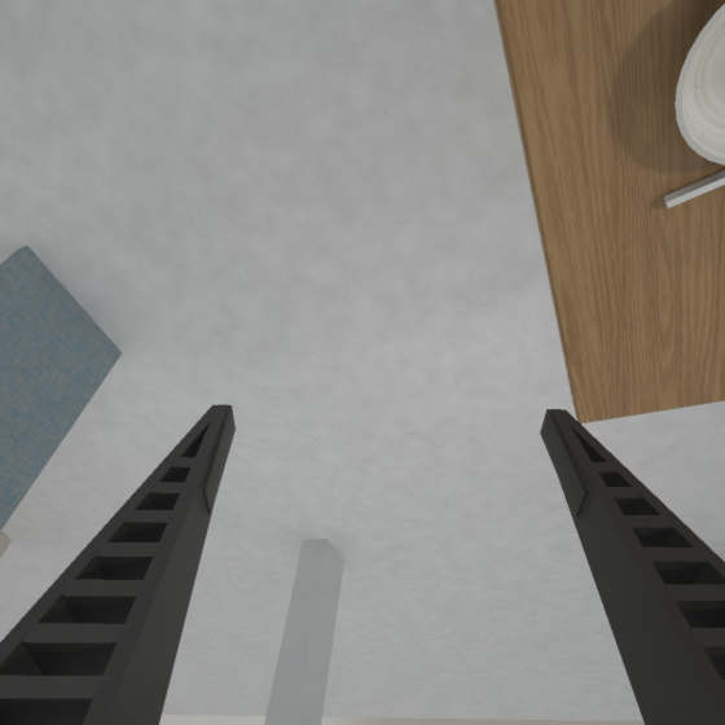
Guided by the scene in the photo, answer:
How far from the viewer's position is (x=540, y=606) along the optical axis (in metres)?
2.566

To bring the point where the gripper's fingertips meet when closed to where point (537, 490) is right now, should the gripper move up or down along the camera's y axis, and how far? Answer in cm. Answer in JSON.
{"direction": "down", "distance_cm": 45.7}

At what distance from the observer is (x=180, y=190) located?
1.301 m

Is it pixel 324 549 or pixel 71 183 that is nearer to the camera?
pixel 71 183

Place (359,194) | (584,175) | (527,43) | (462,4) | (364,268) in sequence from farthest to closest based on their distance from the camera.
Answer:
1. (364,268)
2. (359,194)
3. (462,4)
4. (584,175)
5. (527,43)

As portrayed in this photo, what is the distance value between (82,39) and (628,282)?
1235 millimetres

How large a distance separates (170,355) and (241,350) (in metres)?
0.246

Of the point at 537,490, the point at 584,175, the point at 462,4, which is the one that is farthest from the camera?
the point at 537,490

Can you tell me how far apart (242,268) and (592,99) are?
124.7 centimetres

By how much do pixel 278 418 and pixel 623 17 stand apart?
1681mm

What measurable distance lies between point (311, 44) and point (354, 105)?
0.461ft

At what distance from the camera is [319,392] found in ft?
5.675

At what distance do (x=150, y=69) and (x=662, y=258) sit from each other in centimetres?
115.9

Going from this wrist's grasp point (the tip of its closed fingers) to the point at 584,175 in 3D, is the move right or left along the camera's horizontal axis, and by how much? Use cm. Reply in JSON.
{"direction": "right", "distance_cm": 12.1}

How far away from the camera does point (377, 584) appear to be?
8.533 ft

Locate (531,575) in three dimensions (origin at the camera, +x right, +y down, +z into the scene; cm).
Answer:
(76.4, 96.3, 237.4)

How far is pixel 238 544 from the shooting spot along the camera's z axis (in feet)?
8.144

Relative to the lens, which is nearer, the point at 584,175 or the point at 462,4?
the point at 584,175

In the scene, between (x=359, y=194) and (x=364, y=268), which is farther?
(x=364, y=268)

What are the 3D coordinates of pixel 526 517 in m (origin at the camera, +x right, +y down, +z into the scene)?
(0.647, 0.611, 2.073)

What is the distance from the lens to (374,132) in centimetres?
115.6

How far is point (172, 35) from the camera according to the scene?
107.2 centimetres

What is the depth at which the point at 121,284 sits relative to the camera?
151.7 centimetres

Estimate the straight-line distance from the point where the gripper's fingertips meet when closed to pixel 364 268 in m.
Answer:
1.271

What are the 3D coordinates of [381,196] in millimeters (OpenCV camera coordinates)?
(45, -397, 1252)

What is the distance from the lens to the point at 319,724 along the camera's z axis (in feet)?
6.455

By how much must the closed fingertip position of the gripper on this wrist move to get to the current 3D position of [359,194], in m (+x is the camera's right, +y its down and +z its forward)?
(-0.015, -0.417, 1.107)
